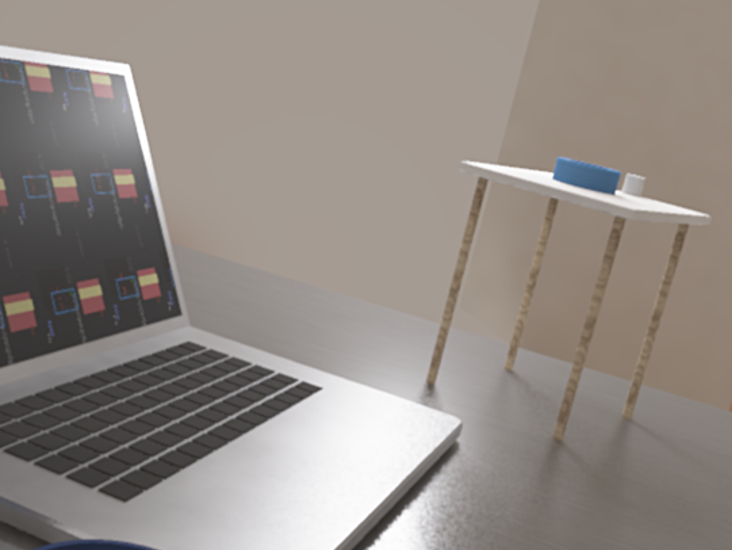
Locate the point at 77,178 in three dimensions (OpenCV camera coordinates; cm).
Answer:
(-20.1, -6.7, 71.4)

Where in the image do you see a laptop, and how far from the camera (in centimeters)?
(98, 347), 69.6 centimeters

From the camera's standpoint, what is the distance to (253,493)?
21.26 inches

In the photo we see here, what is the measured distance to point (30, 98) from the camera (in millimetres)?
682

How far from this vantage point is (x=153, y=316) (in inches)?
30.28

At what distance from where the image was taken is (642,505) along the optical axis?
2.336ft

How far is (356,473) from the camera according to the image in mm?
603

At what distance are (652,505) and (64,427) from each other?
39.7cm

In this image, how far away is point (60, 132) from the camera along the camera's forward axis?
706 mm

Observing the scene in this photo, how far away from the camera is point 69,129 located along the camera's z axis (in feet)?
2.352

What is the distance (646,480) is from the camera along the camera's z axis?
0.768 metres

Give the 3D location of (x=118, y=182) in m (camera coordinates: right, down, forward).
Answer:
(-0.184, -0.069, 0.762)
